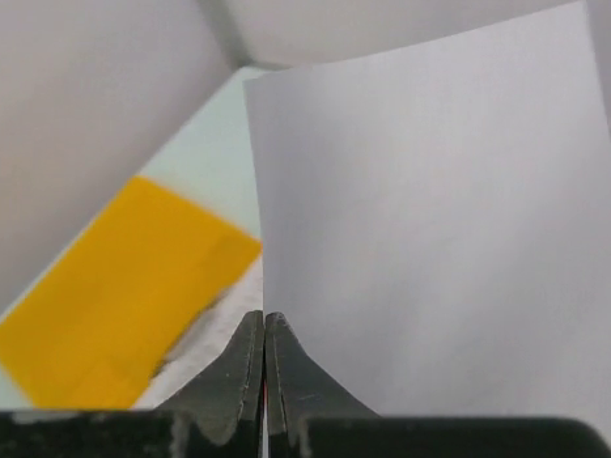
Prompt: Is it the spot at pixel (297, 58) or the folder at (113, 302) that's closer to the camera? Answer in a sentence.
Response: The folder at (113, 302) is closer.

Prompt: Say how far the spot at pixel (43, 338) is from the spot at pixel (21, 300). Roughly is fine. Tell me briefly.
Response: Estimated: 96 mm.

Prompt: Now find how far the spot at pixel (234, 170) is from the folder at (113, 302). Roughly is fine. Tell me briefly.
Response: Roughly 245 mm.

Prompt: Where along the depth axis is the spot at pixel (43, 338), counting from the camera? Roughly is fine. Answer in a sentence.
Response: Its depth is about 628 mm.

